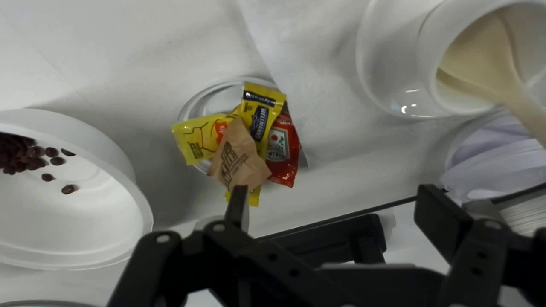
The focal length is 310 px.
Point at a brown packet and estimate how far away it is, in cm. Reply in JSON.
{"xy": [239, 155], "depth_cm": 21.8}
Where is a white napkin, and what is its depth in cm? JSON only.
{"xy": [315, 64], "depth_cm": 20.6}
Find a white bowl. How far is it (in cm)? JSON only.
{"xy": [98, 204], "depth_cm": 28.1}
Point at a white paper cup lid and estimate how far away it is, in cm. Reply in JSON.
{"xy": [219, 100], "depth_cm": 22.2}
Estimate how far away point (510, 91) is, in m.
0.167
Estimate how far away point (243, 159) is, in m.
0.218
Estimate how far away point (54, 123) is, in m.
0.192
